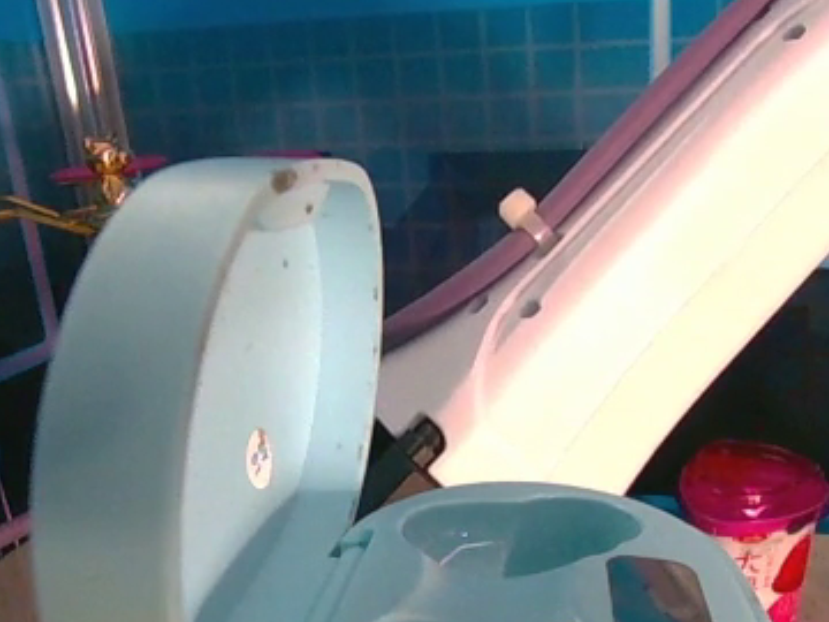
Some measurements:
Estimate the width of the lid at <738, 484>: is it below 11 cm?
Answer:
Yes.
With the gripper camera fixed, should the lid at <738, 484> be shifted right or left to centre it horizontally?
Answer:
Left.
